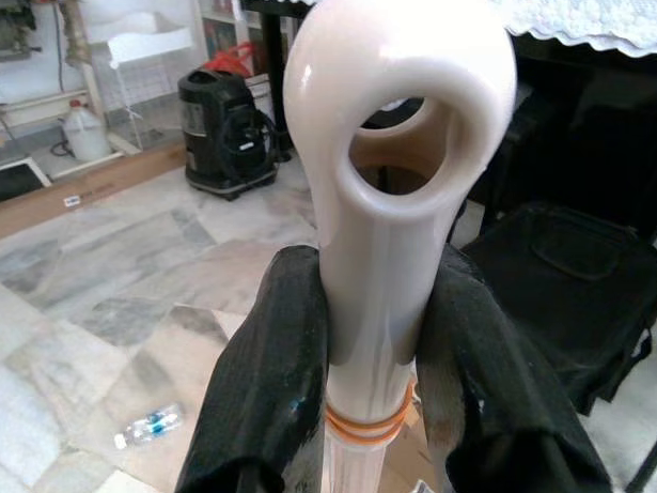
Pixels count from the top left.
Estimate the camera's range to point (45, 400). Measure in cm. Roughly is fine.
The depth of point (45, 400) is 95 centimeters.
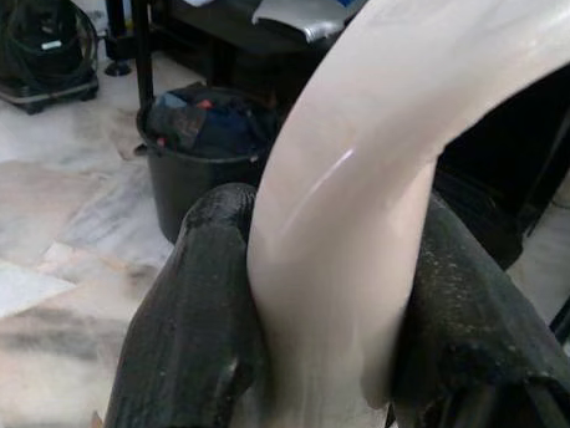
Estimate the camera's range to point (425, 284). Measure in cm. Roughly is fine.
The depth of point (425, 284) is 6 centimeters.
